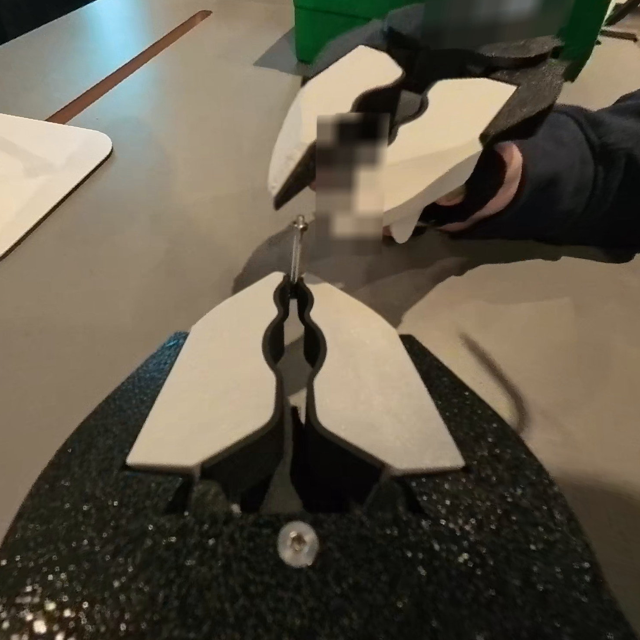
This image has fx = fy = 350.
<question>Tell me the distance from the camera to the nut at [300, 231]. (Unit: centimetres)</question>
<answer>13.7 cm</answer>
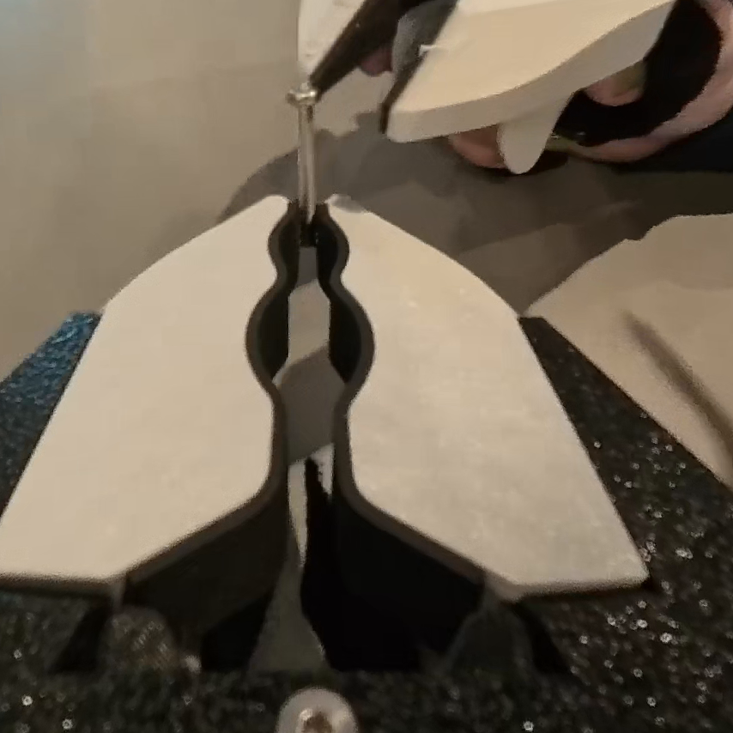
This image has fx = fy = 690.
<question>Tell me the distance from the camera to the surface at [326, 585]. (Unit: centimetres)</question>
<answer>16.5 cm</answer>
